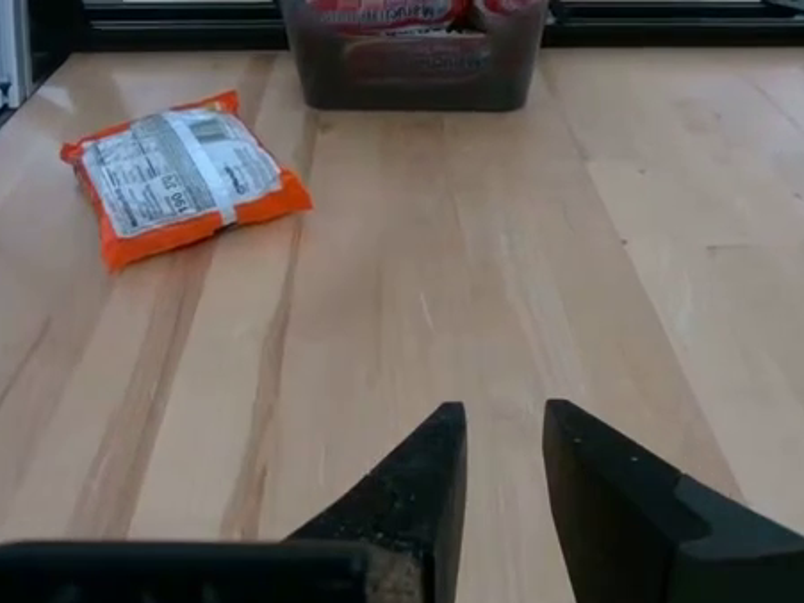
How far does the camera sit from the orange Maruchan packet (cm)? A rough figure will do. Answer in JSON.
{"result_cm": 31}

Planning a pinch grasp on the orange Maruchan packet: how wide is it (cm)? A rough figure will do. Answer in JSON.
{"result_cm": 10}

